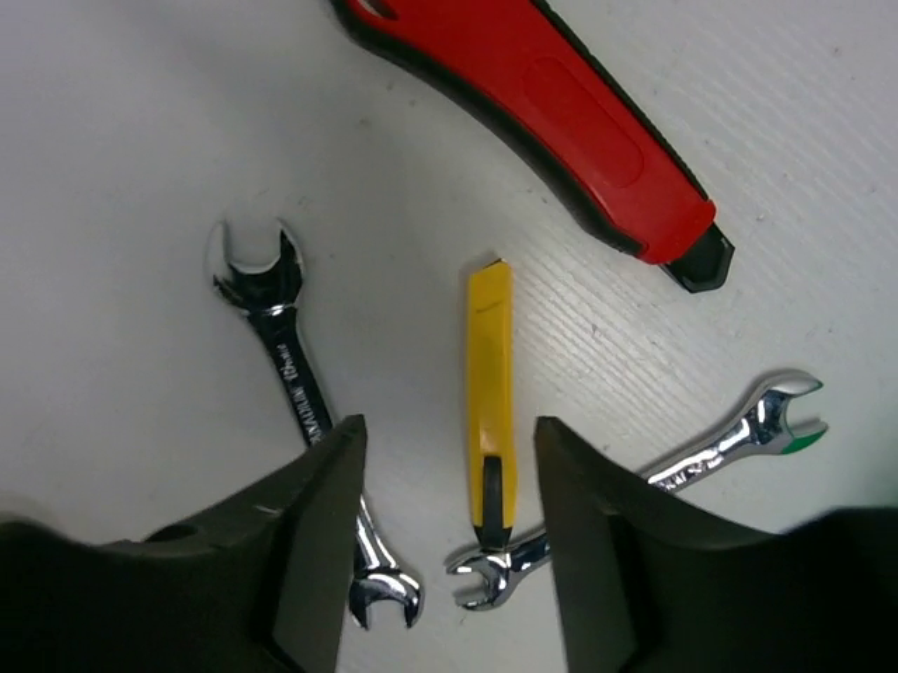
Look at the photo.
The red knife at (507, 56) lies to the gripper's right.
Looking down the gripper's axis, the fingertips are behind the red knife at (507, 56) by 3in.
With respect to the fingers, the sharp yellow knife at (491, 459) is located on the right.
